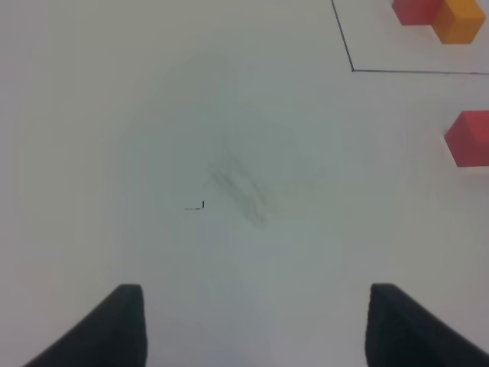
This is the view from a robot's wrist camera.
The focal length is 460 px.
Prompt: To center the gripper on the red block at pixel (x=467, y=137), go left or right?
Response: right

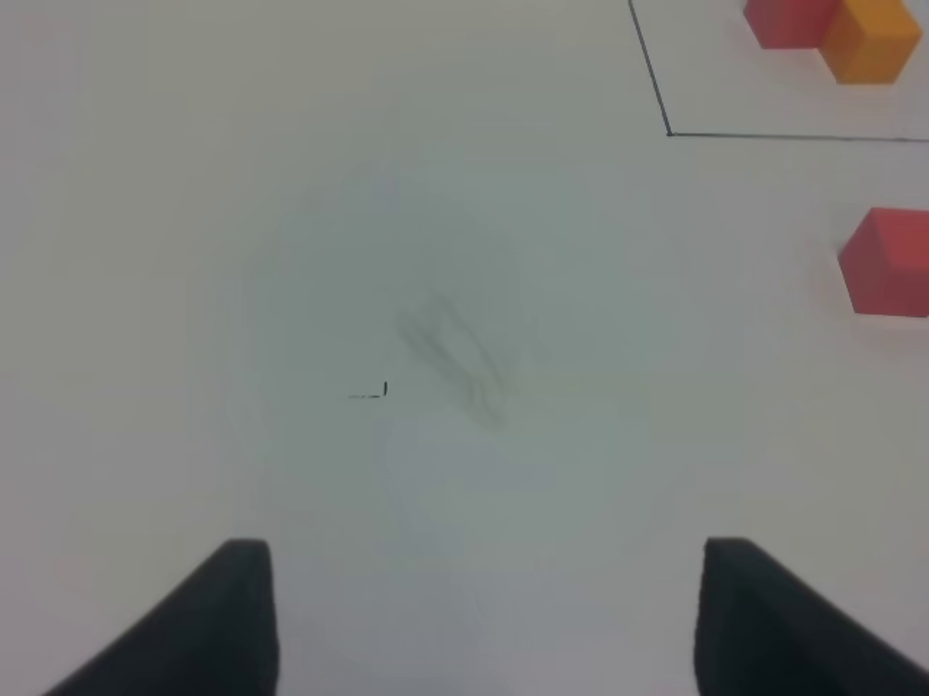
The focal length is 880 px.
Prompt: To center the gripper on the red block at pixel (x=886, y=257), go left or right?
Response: right

